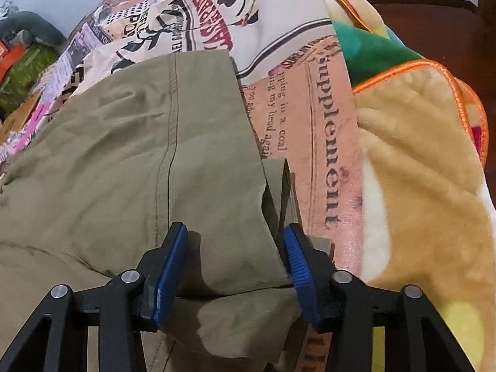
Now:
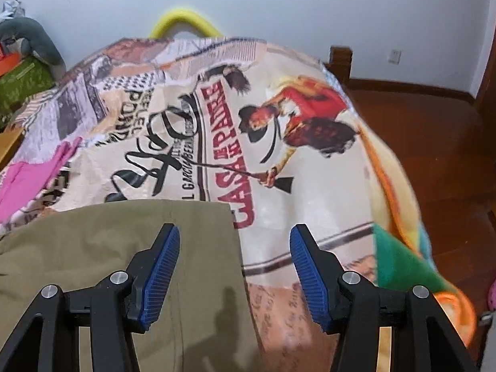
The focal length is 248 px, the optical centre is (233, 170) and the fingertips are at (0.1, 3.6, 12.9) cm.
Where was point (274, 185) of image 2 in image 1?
[247, 23]
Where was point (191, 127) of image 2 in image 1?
[181, 19]
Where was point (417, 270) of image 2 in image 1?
[383, 44]
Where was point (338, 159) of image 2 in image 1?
out of view
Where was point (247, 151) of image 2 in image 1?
[225, 14]
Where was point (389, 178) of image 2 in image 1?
[346, 0]
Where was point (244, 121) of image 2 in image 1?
out of view
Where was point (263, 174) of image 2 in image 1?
[239, 21]
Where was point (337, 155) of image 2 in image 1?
out of view
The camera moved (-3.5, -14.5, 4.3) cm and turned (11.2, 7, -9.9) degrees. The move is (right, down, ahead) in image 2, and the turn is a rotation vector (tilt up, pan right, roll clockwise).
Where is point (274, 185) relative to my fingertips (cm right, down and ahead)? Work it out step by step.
Match in image 1: (247, 23)
Lens distortion: too large to triangulate
Depth by eye ≈ 26.9 cm
Right of the camera = (x - centre x) * depth / focal length = (274 - 233) * 26.9 / 248 = 4.4 cm
Down from the camera = (y - centre y) * depth / focal length = (185 - 170) * 26.9 / 248 = 1.6 cm
From the fingertips = (right, down, depth) - fingertips = (4.4, 1.6, 26.9) - (0.1, 3.6, 12.9) = (4.3, -2.0, 14.0) cm
If I closed now, would that point be between the fingertips? no
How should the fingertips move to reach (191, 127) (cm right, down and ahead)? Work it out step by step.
Match in image 1: (181, 19)
Lens distortion: too large to triangulate
Depth by eye ≈ 36.9 cm
Right of the camera ≈ -6.4 cm
Down from the camera ≈ -6.5 cm
From the fingertips = (right, down, depth) - fingertips = (-6.4, -6.5, 36.9) - (0.1, 3.6, 12.9) = (-6.5, -10.1, 24.0) cm
If I closed now, would that point be between the fingertips? no
